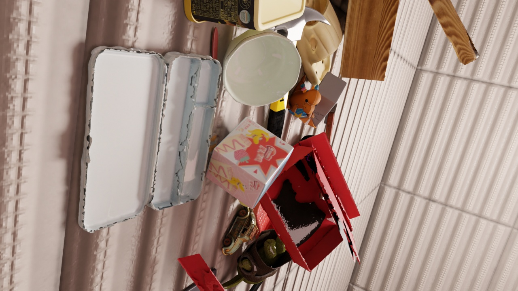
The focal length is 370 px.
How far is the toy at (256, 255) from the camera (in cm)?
77.6
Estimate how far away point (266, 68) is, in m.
0.518
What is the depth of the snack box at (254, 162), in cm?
58.6
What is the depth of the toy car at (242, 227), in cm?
73.2
